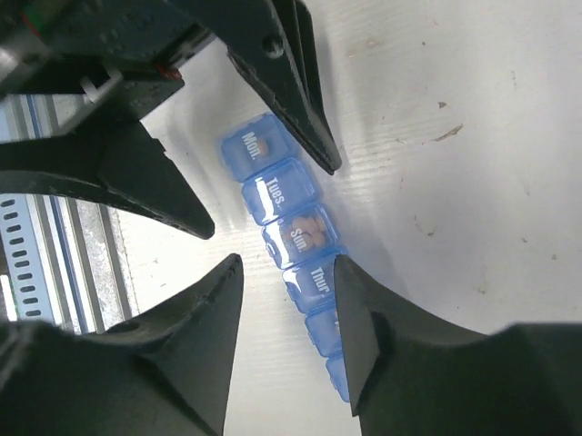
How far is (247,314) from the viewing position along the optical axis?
0.24m

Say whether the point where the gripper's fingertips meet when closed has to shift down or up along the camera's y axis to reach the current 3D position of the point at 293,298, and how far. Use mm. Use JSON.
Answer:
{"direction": "down", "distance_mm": 28}

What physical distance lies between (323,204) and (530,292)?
12.3 centimetres

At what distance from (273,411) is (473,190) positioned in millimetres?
192

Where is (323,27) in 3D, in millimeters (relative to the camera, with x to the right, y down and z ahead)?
(18, -114, 208)

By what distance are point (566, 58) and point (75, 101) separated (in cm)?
31.5

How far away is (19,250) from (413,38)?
0.34m

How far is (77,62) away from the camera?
14.3cm

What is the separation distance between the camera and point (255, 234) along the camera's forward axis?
0.764ft

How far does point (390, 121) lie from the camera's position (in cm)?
20.3

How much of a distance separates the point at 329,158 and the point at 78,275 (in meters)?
0.23

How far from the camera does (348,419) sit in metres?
0.23

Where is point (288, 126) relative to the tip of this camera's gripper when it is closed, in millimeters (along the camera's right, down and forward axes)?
(0, -58, 2)

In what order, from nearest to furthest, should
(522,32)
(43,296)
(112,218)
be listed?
1. (522,32)
2. (112,218)
3. (43,296)

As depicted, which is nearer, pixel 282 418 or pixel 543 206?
pixel 543 206

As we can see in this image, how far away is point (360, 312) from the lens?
9.9cm

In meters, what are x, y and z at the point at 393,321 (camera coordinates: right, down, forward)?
(0.023, 0.023, 0.081)

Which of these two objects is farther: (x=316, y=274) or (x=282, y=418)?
(x=282, y=418)

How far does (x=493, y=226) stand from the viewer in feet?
0.63

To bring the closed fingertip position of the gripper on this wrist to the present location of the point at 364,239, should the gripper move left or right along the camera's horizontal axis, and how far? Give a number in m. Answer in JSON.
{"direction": "right", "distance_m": 0.045}

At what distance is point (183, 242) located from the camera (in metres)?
0.25

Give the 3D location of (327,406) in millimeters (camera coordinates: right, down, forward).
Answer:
(23, 122, 230)

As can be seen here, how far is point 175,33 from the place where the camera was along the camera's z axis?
0.13 m

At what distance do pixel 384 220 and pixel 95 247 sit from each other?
0.719 ft

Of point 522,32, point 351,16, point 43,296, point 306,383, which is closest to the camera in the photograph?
point 522,32

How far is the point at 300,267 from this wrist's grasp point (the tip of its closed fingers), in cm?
5.5
